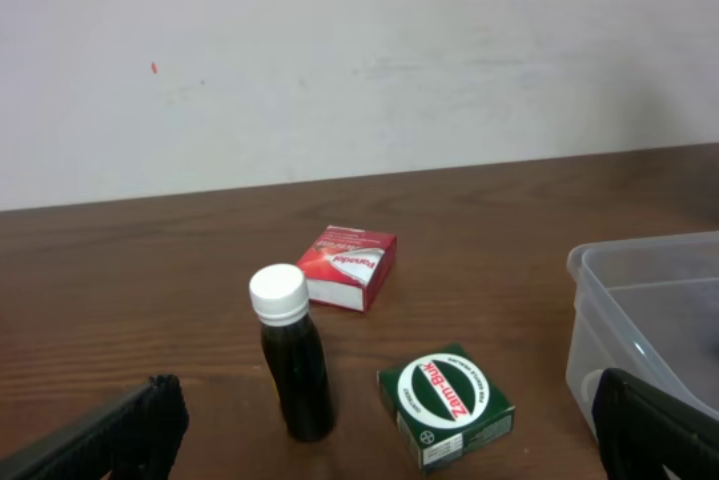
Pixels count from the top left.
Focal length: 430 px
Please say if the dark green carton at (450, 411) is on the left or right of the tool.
Right
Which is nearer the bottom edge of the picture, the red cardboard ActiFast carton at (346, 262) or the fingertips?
The fingertips
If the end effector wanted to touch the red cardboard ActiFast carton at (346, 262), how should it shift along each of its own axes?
Left: 0.028 meters, down: 0.109 meters, forward: 0.258 meters
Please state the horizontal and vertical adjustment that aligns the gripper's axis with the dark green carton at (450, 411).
Right: 0.042 meters, down: 0.127 meters
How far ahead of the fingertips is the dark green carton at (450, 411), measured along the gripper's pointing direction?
~0.111 meters
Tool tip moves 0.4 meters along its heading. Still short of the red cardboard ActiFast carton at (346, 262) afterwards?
No
